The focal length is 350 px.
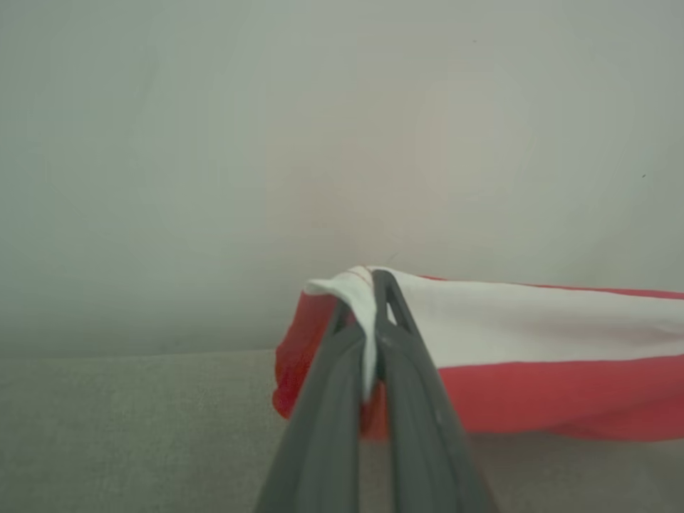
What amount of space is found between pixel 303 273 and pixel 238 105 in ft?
0.595

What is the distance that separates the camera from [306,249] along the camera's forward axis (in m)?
0.374

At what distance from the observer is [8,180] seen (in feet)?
0.841

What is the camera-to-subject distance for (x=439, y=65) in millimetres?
318

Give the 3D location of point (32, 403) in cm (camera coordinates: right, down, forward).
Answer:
(-15.1, 7.1, 16.2)

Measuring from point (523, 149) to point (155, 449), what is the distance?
1.459 ft

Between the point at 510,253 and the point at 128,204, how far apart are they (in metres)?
0.467

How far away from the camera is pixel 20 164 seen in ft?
0.833

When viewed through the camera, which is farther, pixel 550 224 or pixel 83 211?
pixel 550 224

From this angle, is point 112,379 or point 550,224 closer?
point 112,379

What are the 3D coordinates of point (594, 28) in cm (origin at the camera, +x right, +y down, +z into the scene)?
(26.7, -24.2, 34.8)

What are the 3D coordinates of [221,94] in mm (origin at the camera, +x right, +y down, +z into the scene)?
(-94, -126, 274)

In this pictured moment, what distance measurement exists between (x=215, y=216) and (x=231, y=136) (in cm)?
7.4

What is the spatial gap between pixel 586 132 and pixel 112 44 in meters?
0.493

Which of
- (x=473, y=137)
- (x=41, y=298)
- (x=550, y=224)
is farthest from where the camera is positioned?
(x=550, y=224)

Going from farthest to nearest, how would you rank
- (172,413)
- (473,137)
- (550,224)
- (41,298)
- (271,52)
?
(550,224), (473,137), (41,298), (271,52), (172,413)

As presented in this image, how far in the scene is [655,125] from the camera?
0.437 metres

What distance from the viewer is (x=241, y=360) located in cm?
23.7

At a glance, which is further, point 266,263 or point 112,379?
point 266,263

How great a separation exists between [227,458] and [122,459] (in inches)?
1.84

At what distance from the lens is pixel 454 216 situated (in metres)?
0.420

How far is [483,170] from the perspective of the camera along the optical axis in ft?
1.304

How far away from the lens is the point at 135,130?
10.56 inches
